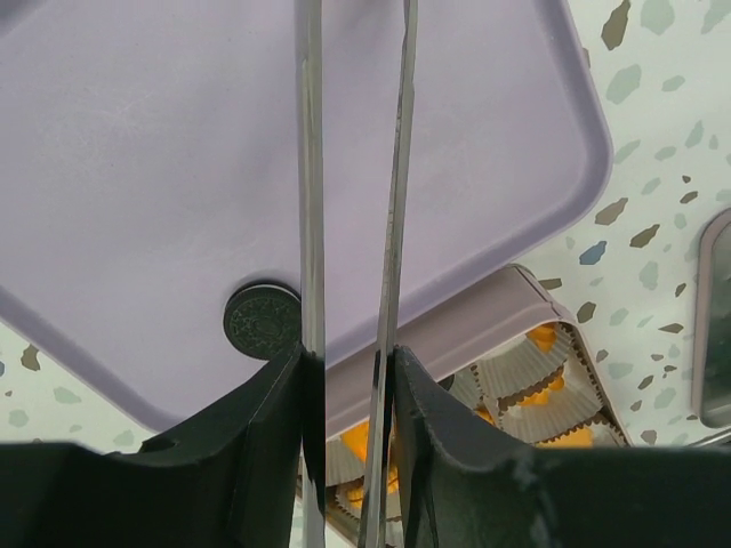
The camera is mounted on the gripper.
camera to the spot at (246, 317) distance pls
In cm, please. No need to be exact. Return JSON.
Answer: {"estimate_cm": 24}
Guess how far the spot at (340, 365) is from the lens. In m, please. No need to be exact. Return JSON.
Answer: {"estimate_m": 0.27}
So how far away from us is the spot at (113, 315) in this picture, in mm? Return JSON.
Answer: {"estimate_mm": 243}
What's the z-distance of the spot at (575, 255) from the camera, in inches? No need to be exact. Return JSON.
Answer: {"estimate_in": 10}
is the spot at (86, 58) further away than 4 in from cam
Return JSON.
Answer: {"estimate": true}
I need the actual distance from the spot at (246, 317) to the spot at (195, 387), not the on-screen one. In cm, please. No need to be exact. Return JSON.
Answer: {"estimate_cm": 7}
